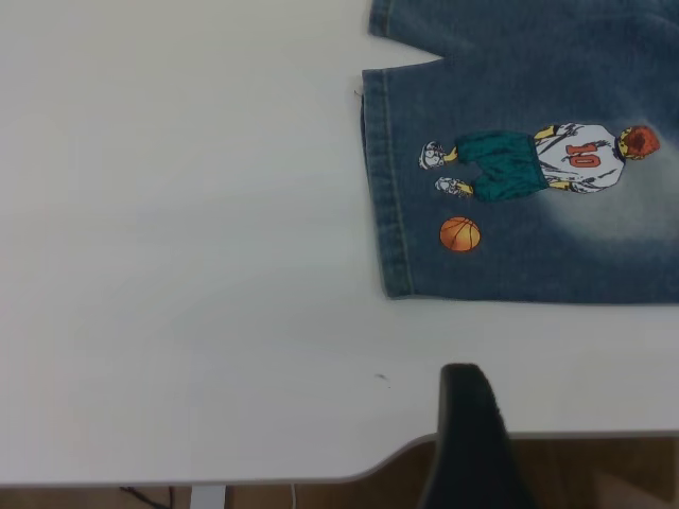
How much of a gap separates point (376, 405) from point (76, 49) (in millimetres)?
422

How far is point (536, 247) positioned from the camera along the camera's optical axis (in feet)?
1.42

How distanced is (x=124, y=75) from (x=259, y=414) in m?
0.33

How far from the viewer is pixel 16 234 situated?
0.50 meters

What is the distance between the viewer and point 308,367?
41.7 cm

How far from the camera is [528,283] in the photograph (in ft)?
1.38

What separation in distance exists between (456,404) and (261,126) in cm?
44.1

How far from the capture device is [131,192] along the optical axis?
50.6cm

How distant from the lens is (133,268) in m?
0.47

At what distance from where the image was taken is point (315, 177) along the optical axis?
0.49 metres

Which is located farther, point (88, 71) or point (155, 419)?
point (88, 71)

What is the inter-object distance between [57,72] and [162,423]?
0.34 metres

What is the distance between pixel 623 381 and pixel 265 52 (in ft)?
1.24

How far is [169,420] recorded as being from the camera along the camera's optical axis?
41.4 centimetres

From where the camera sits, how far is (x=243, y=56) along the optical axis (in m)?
0.55

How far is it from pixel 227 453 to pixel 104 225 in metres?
0.20

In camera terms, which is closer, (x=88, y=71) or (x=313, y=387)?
(x=313, y=387)

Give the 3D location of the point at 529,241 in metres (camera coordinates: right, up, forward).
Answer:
(0.122, 0.014, 0.435)

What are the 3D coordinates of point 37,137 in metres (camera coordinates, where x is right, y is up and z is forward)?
(-0.256, 0.104, 0.544)

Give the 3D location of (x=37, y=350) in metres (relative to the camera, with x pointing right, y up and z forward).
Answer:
(-0.213, -0.061, 0.452)
